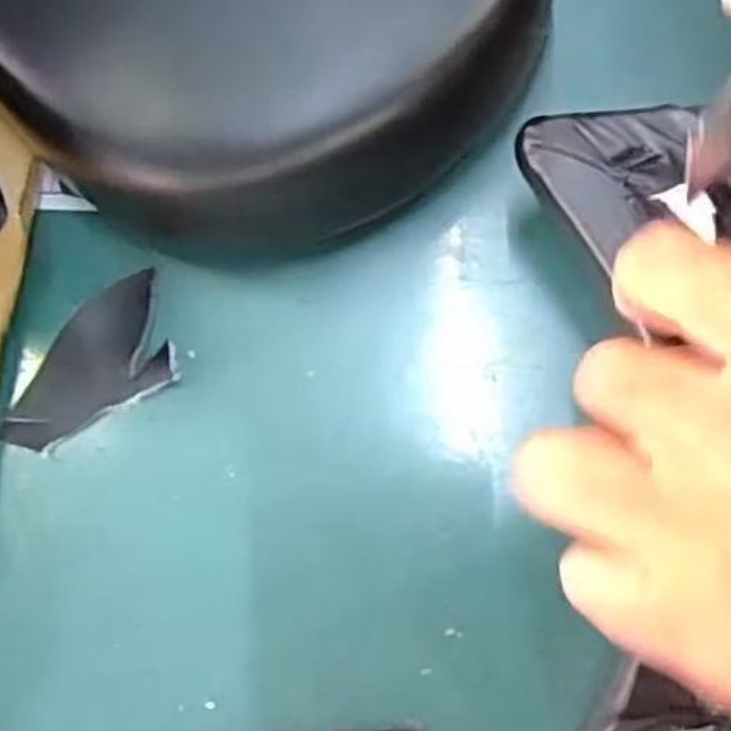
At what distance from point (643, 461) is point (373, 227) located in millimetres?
128

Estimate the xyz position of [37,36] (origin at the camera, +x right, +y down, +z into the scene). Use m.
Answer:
(-0.093, -0.093, 0.263)

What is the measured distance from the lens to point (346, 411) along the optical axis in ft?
0.889

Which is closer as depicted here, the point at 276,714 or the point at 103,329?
the point at 276,714

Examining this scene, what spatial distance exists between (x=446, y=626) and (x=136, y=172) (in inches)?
5.86

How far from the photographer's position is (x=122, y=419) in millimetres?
273

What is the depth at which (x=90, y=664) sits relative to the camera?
0.839 ft

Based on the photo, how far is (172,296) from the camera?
281mm

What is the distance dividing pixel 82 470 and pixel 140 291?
2.23 inches

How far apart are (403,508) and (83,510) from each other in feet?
0.305

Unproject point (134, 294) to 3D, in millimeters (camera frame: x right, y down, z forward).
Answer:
(-70, -22, 282)

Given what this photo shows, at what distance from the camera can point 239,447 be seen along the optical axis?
0.270 meters

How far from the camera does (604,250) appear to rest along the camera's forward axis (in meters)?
0.227

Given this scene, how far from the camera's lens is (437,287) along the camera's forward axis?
0.276m

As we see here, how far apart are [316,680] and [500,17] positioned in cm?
18.5

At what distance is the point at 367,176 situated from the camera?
0.256 metres

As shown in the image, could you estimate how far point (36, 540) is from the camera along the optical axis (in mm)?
265

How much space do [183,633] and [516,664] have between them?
9.3 cm

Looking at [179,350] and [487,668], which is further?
[179,350]

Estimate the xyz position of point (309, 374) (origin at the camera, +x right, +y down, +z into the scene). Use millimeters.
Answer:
(-17, 3, 274)

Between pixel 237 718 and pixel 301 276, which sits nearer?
pixel 237 718
